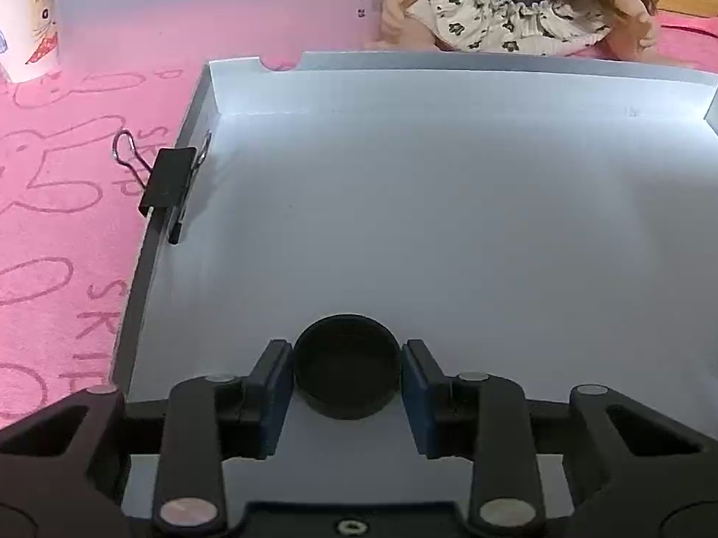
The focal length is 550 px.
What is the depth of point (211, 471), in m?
0.068
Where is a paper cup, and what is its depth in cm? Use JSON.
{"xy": [12, 12], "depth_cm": 28.5}
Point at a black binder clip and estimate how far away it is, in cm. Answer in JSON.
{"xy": [168, 195], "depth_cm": 18.5}
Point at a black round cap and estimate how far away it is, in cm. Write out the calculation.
Location: (347, 373)
Endpoints: (346, 315), (346, 420)
Size in the image = 420 - 315 = 105 px
True size: about 3.3 cm
Distance from the camera = focal length * true size / size in the image = 550 * 3.3 / 105 = 17.3 cm
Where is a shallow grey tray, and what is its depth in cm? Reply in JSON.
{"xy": [500, 216], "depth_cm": 22.2}
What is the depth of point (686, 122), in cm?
27.8
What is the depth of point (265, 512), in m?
0.061
